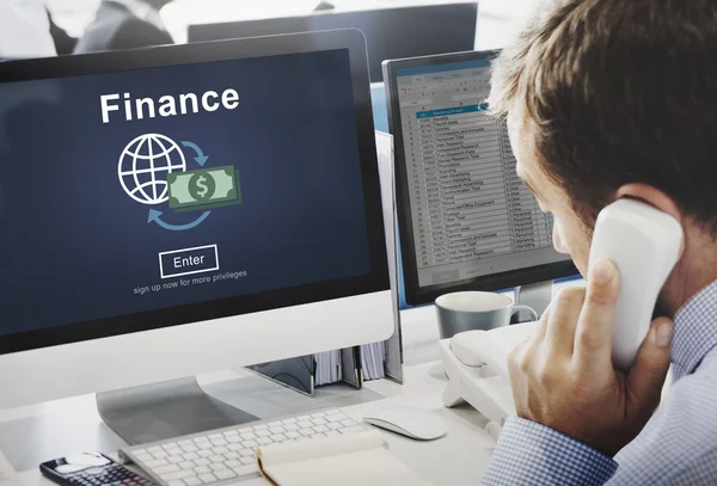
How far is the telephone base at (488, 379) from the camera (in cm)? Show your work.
Edge pixels: (499, 327), (499, 425)
True size: about 13.1 cm
Apparent size = 425 - 327 = 98 px
Focal length: about 1670 px
Distance = focal length * true size / apparent size = 1670 * 13.1 / 98 = 223.2 cm
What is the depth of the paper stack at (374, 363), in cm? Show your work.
Edge pixels: (372, 343), (374, 380)
True size: about 5.2 cm
Apparent size = sqrt((374 - 372)^2 + (380 - 343)^2) = 37 px
Distance = focal length * true size / apparent size = 1670 * 5.2 / 37 = 234.7 cm
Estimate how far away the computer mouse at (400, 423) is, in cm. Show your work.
Edge pixels: (365, 414), (445, 434)
True size: about 10.8 cm
Apparent size = sqrt((445 - 365)^2 + (434 - 414)^2) = 82 px
Distance = focal length * true size / apparent size = 1670 * 10.8 / 82 = 220.0 cm
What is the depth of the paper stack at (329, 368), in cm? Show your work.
Edge pixels: (328, 351), (327, 384)
True size: about 4.7 cm
Apparent size = sqrt((328 - 327)^2 + (384 - 351)^2) = 33 px
Distance = focal length * true size / apparent size = 1670 * 4.7 / 33 = 237.8 cm
